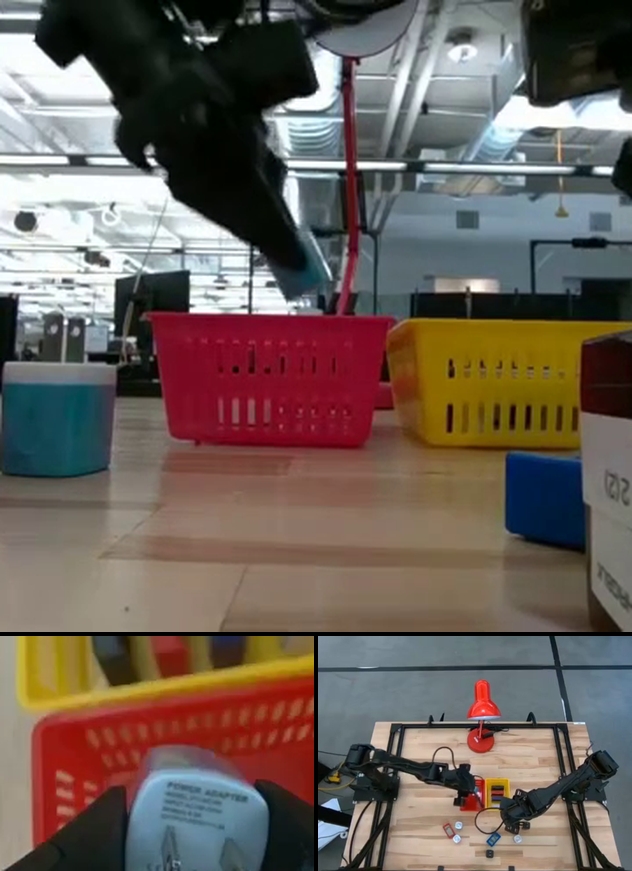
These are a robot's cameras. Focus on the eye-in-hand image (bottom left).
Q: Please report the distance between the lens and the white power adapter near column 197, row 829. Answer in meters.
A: It's roughly 0.091 m from the lens.
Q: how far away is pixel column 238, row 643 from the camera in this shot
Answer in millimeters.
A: Pixel column 238, row 643 sits about 190 mm away.
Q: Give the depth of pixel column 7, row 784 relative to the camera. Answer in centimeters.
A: 22.3 cm or so.
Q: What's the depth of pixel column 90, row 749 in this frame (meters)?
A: Estimated at 0.186 m.
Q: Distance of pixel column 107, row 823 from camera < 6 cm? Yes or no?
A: No
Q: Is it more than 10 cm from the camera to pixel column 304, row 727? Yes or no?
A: Yes
